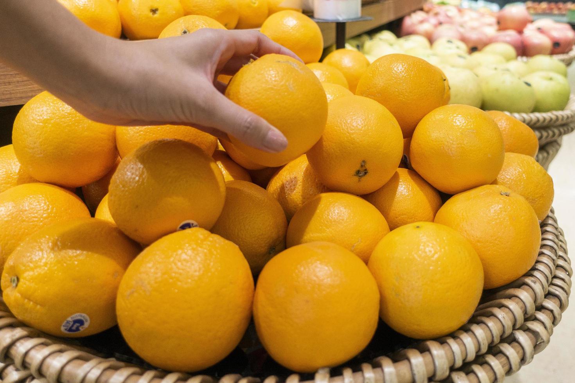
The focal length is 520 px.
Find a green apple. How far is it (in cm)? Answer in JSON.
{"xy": [506, 93], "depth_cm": 70.3}
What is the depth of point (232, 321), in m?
0.253
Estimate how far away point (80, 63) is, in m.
0.248
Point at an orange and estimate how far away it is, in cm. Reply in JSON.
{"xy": [186, 301], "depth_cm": 24.2}
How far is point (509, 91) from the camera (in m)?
0.702
